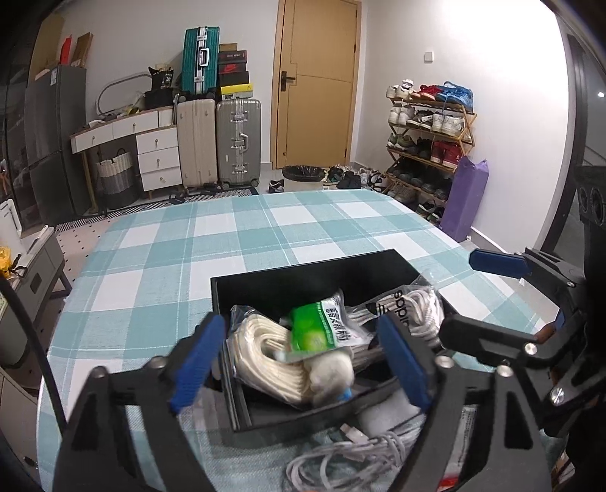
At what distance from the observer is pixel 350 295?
225 millimetres

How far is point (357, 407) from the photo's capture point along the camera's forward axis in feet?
0.383

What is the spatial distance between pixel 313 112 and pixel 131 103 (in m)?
1.733

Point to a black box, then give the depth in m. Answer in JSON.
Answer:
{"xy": [303, 269], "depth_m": 0.192}

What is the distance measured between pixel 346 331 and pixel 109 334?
0.247m

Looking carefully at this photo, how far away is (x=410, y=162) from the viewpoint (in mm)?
1601

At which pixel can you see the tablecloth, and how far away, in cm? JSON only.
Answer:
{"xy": [246, 234], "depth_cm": 36.9}

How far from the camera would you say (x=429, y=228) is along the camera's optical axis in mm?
437

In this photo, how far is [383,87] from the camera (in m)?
1.750

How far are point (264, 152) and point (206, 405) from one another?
233.8 centimetres

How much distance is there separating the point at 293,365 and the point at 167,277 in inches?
8.36

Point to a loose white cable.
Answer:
[341, 454]

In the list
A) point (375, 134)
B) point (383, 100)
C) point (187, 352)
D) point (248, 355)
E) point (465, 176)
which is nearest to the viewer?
point (187, 352)

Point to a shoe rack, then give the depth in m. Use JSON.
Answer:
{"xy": [428, 144], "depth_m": 1.332}

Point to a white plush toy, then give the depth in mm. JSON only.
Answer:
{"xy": [329, 375], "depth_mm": 131}

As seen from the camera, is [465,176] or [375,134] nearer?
[465,176]

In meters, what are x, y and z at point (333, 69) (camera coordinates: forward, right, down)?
(1.849, 0.327, -1.893)

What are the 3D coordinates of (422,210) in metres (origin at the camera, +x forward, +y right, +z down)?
(1.477, 0.852, -0.294)

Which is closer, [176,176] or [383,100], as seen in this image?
[176,176]

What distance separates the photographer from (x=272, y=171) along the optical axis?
88.95 inches

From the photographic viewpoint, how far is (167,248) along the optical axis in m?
0.323

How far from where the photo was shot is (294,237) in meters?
0.371

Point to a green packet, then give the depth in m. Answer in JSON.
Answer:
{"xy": [314, 330], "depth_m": 0.162}
